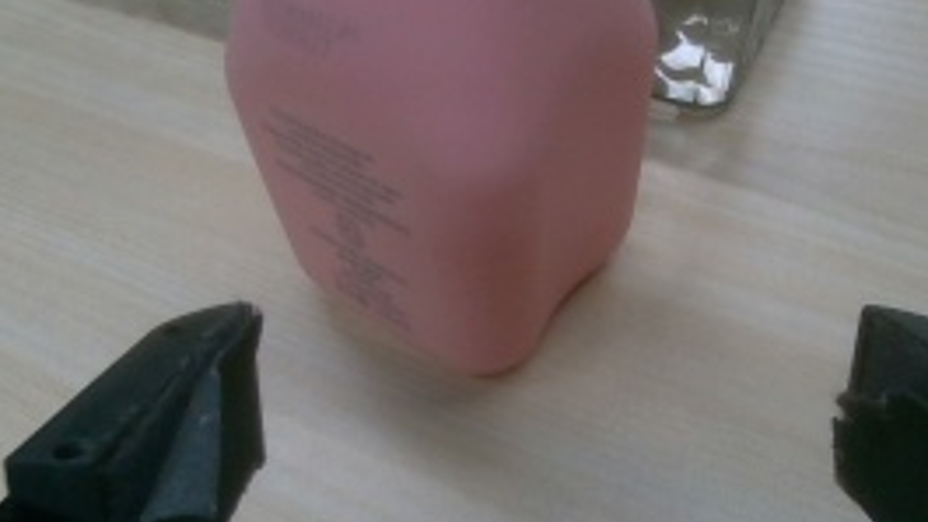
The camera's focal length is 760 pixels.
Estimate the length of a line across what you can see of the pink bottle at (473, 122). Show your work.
Actual size: about 7.8 cm
Opposite edges: (243, 122), (642, 122)
Size in pixels = 642 - 243 = 399 px
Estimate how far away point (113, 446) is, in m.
0.066
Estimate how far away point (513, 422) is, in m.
0.170
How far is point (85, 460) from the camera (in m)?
0.063
